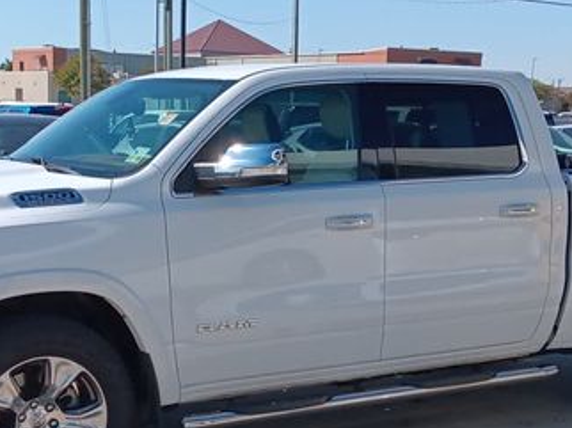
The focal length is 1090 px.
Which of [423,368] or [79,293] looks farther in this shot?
[423,368]

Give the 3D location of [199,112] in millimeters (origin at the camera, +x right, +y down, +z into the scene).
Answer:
(-409, -479, 5204)

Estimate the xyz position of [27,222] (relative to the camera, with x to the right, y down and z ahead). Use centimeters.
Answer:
(-109, 4, 459)

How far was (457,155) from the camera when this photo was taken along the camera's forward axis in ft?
19.3

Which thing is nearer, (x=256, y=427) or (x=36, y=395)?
(x=36, y=395)

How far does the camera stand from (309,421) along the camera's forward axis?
252 inches

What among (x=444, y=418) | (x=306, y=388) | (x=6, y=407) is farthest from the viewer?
(x=444, y=418)

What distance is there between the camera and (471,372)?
596 centimetres

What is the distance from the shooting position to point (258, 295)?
5099 millimetres

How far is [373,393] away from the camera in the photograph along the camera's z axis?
5455mm

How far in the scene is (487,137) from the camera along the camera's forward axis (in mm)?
6065

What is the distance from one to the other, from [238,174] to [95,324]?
950 mm

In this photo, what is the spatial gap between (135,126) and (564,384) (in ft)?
12.3

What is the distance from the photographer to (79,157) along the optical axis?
544 cm

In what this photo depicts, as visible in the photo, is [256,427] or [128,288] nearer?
[128,288]

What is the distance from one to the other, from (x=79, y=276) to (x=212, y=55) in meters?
69.4

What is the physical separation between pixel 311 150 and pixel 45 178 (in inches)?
51.9

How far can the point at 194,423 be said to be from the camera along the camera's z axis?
16.1 feet

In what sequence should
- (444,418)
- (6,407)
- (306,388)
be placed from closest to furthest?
(6,407), (306,388), (444,418)

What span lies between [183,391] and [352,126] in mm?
1616

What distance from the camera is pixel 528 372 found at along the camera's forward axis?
6106 millimetres

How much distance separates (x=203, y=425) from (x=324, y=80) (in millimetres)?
1835

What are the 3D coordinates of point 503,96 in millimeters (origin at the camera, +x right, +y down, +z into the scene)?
(1216, -653, 6198)
